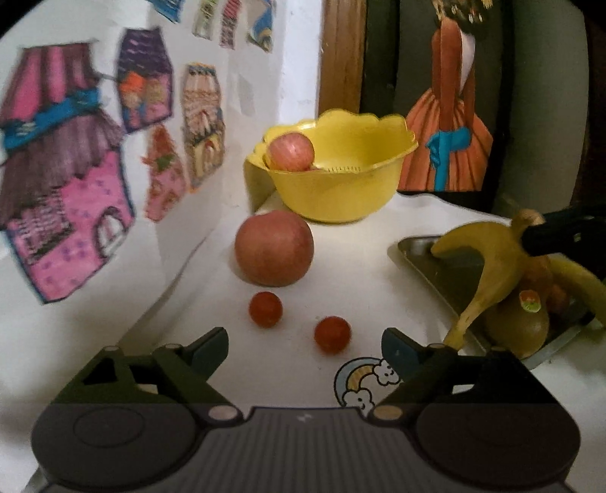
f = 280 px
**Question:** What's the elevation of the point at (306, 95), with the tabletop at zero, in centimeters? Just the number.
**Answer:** 16.4

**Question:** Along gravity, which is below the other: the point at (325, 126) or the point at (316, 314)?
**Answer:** point at (316, 314)

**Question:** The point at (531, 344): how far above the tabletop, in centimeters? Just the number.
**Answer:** 2.9

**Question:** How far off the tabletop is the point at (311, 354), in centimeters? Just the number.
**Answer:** 0.0

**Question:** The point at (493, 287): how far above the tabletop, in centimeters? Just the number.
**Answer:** 5.0

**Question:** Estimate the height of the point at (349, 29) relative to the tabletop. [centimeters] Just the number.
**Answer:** 31.0

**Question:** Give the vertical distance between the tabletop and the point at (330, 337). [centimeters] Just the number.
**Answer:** 1.7

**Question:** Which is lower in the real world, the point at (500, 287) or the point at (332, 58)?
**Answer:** point at (500, 287)

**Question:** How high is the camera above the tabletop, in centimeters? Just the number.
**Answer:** 14.8

